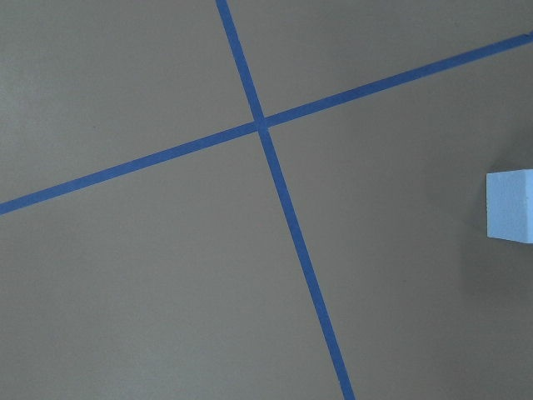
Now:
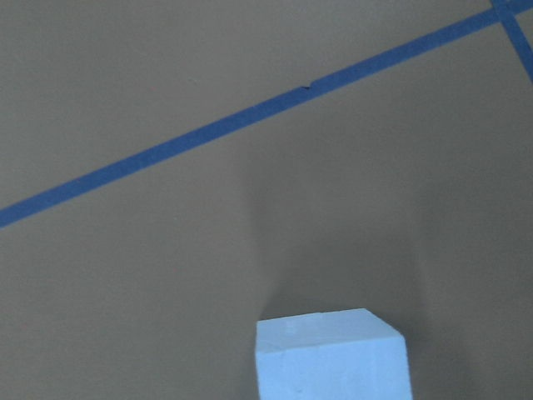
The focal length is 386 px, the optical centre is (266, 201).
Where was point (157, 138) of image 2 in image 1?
[433, 59]
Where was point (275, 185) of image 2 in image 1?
[502, 94]
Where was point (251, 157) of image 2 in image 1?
[489, 76]
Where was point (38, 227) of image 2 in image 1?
[358, 107]
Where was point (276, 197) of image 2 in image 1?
[502, 101]
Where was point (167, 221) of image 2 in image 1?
[435, 110]
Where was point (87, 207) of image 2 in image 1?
[388, 97]
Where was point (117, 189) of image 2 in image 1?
[406, 88]
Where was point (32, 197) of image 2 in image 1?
[355, 88]
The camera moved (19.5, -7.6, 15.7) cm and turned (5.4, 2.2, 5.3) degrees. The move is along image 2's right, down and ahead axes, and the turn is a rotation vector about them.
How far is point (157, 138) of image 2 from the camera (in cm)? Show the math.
Match in image 1: (433, 59)
Lens distortion: small
Corrected for the turn = (433, 59) rotated by (-5.4, -2.2, -5.3) degrees = (399, 87)
Parallax in x = 399 − 157 = 242 px
Pixels from centre = 399 − 266 = 133 px
Depth = (focal length × move right − pixels from centre × move ahead) / parallax = (386 × 19.5 − 133 × 15.7) / 242 = (7527 − 2088.1) / 242 = 5438.9 / 242 = 22.5 cm
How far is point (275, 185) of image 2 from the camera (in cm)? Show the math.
Match in image 1: (502, 94)
Lens distortion: small
Corrected for the turn = (502, 94) rotated by (-5.4, -2.2, -5.3) degrees = (468, 115)
Parallax in x = 468 − 275 = 193 px
Pixels from centre = 468 − 266 = 202 px
Depth = (focal length × move right − pixels from centre × move ahead) / parallax = (386 × 19.5 − 202 × 15.7) / 193 = (7527 − 3171.4) / 193 = 4355.6 / 193 = 22.6 cm
